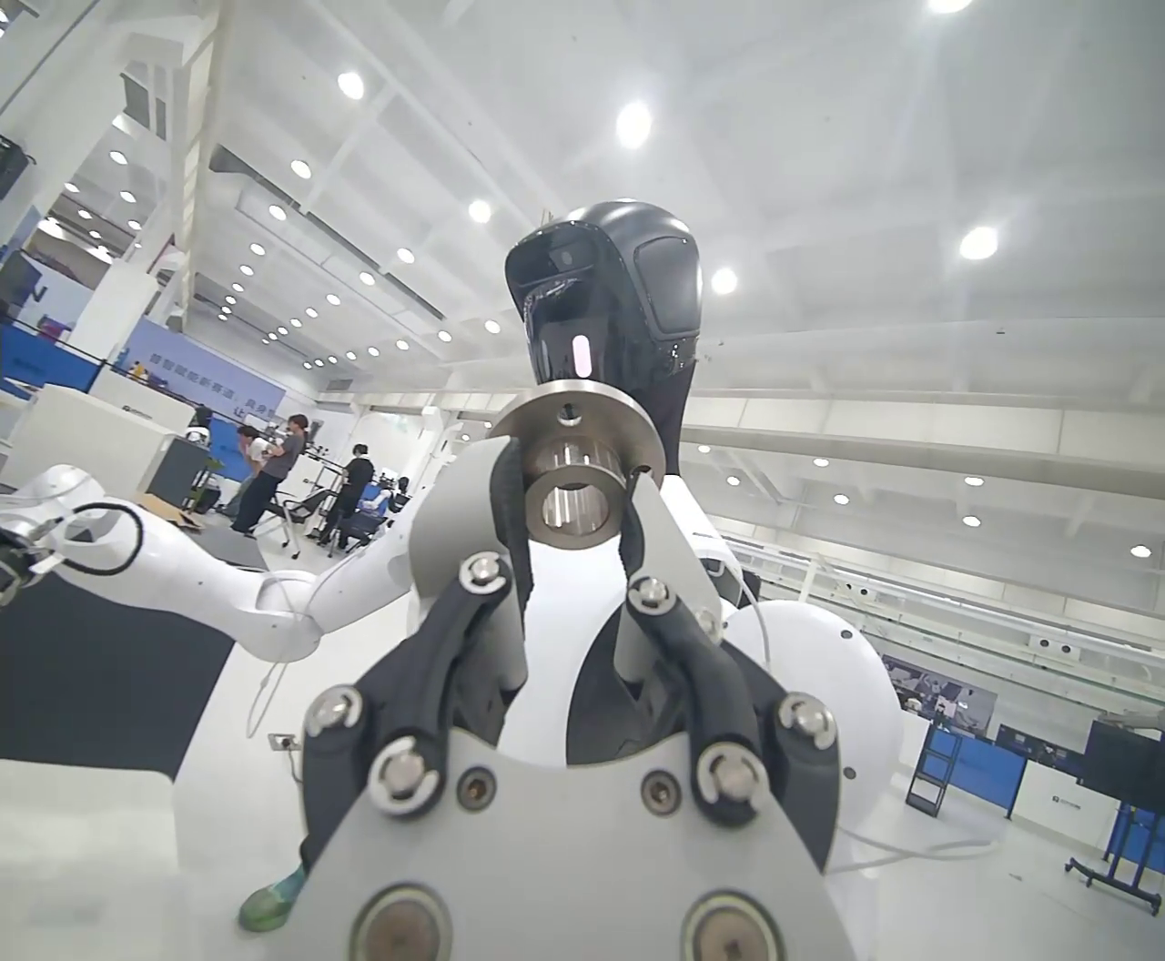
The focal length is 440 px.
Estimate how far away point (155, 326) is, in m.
6.417
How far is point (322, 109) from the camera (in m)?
4.894
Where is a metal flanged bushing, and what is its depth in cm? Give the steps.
Position in the image: (584, 435)
Opposite edges: (553, 381), (613, 535)
Size in pixels = sqrt((613 - 553)^2 + (535 - 381)^2) = 165 px
Real size ≈ 5.0 cm
Distance = focal length * real size / size in pixels = 440 * 5.0 / 165 = 13.3 cm
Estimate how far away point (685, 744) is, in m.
0.064
